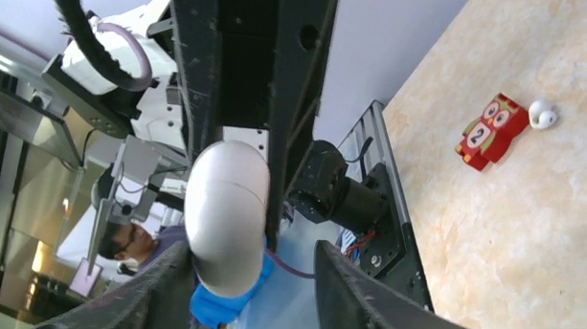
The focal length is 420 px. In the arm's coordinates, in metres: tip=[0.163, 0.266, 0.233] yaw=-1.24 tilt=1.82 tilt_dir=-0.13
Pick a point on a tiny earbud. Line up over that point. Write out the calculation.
Tiny earbud: at (543, 116)
Going straight down, the gripper lands: below the image
Gap right in the image ≈ 0.134 m
Gap up in the image ≈ 0.216 m
Image right, in the arm's axes = (cos(yaw), sin(yaw)) = (cos(-1.24), sin(-1.24)) = (0.325, -0.946)
Image up, in the arm's axes = (-sin(yaw), cos(yaw)) = (0.946, 0.325)
Move = gap right · image right + gap up · image up = 0.134 · (0.325, -0.946) + 0.216 · (0.946, 0.325) = (0.248, -0.057) m
New position = tip + move = (0.163, 0.266) + (0.248, -0.057) = (0.411, 0.209) m
Length of the move = √(0.248² + (-0.057)²) = 0.254 m
Lined up before moving (within 0.02 m)? 0.254 ≥ 0.02, so no
